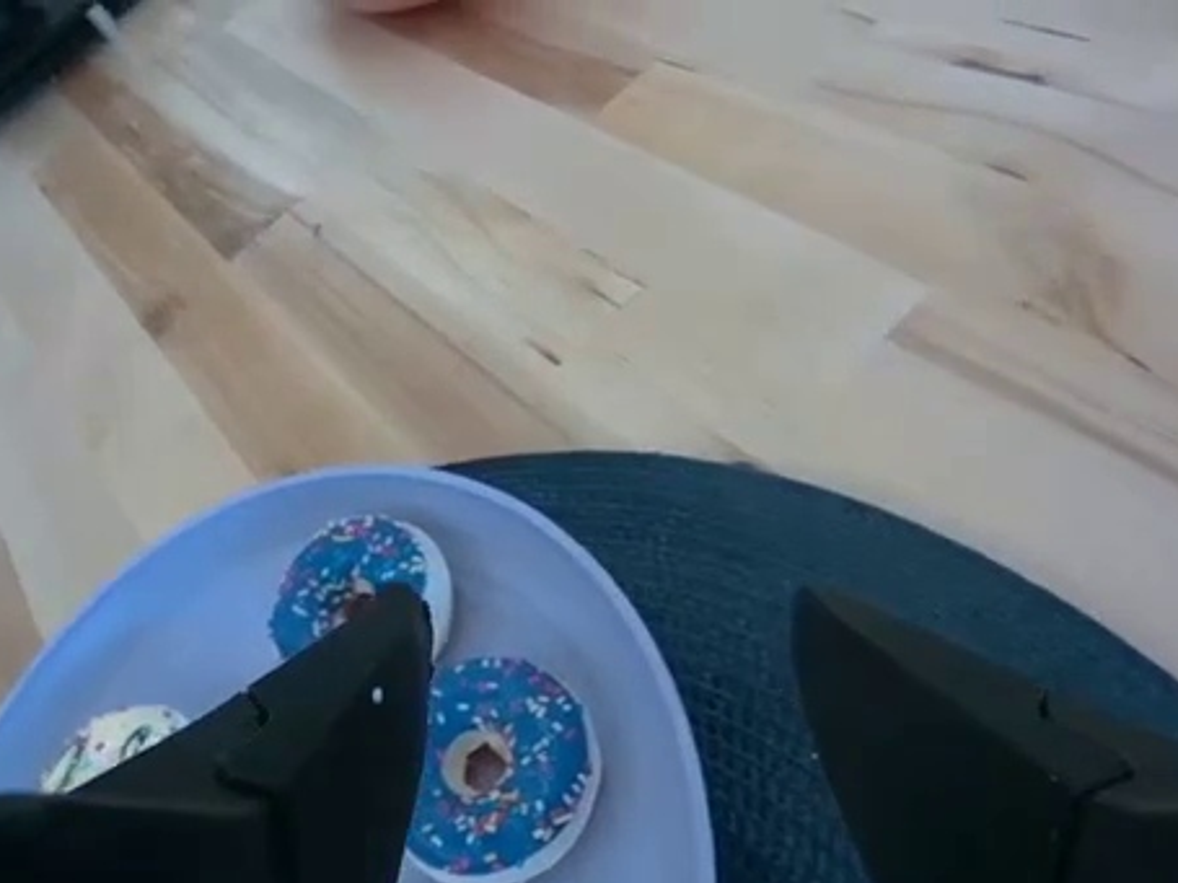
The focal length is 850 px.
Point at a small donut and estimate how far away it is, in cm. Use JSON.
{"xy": [130, 728], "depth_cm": 21.2}
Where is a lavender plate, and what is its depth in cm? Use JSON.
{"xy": [164, 643], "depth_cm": 23.6}
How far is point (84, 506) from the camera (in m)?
0.298
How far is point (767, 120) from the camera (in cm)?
27.9
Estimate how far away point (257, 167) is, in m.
0.374
